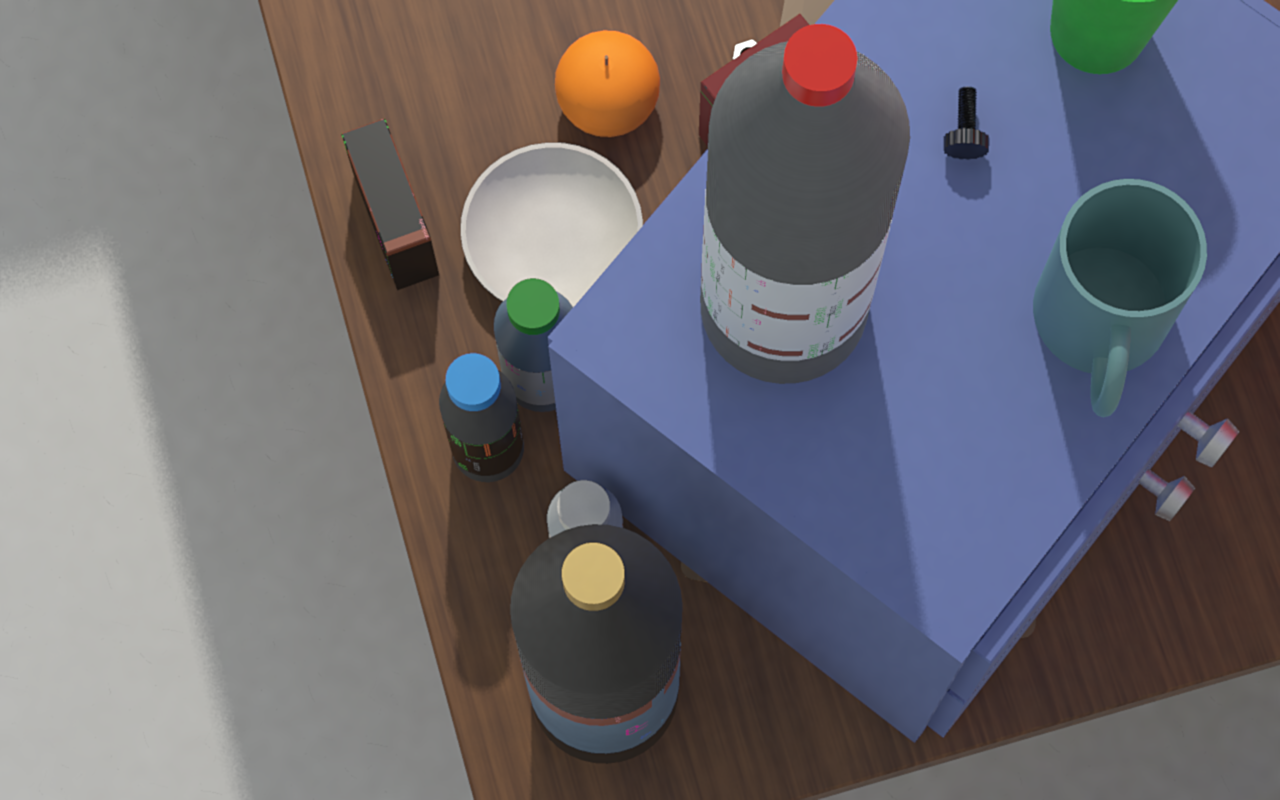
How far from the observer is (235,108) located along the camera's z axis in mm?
2491

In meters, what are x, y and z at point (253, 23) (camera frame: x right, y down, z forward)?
(-0.373, -0.364, 2.517)

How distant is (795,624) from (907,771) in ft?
0.422

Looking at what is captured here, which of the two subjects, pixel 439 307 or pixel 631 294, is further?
pixel 439 307

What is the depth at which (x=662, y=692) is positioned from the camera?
1404 millimetres

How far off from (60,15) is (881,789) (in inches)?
42.40

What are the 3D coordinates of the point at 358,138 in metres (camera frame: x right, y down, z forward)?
(-0.171, -0.159, 1.580)

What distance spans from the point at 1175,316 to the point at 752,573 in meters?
0.303

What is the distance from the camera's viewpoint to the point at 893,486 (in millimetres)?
1333

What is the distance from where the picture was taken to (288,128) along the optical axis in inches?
97.84

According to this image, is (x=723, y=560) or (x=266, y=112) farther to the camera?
(x=266, y=112)

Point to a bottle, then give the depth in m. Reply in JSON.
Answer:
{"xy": [599, 641], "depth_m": 1.288}

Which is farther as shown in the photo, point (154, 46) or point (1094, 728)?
point (154, 46)

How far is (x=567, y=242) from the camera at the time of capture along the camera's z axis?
163.0 cm

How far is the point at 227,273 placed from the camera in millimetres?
2443

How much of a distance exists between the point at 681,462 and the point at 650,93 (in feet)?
1.102

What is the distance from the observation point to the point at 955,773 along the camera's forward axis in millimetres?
2305

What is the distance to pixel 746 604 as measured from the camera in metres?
1.547
